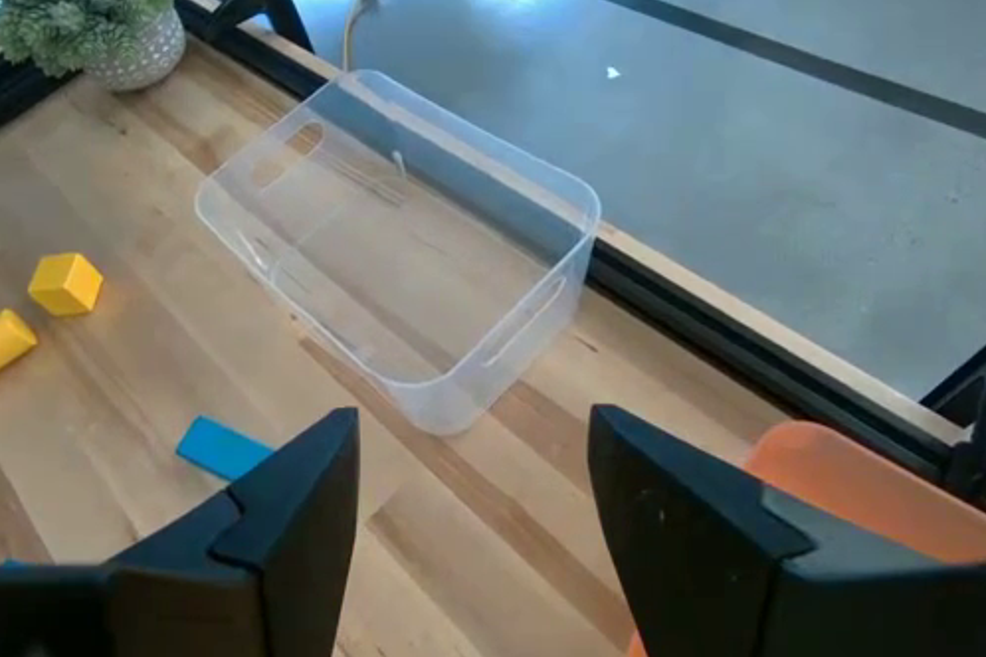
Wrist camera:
Query: side-to-side offset of the orange tray at [854, 495] from fingertips
Measure in millimeters.
Result: right 164 mm
Query: Tell me whether the jaws would still fall short of the orange tray at [854, 495] once pushed 200 mm along their axis. Reply YES or NO.
Result: NO
Query: From the wrist camera's point of view, how high or low is the orange tray at [854, 495] relative to the gripper's aim (millimeters)?
Result: down 101 mm
